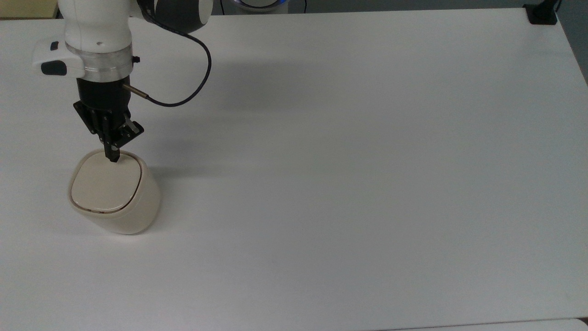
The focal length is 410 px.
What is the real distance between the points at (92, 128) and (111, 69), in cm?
16.3
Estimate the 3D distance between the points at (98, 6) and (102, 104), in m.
0.154
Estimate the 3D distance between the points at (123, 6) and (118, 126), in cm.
19.8
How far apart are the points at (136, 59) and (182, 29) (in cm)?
8.2
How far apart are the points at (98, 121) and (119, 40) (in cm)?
16.7
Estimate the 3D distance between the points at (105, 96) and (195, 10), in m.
0.182
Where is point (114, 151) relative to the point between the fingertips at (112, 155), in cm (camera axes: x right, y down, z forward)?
1.2, -0.6, -2.2
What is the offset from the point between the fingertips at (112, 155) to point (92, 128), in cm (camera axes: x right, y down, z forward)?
-1.6, -4.5, -4.1
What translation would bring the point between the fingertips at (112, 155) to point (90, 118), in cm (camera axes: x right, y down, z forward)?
-1.8, -6.1, -4.5
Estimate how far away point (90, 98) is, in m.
0.603
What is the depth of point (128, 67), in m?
0.595
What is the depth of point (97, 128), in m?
0.673
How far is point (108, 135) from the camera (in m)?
0.670
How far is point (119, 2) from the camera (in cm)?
52.1
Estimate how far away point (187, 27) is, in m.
0.596
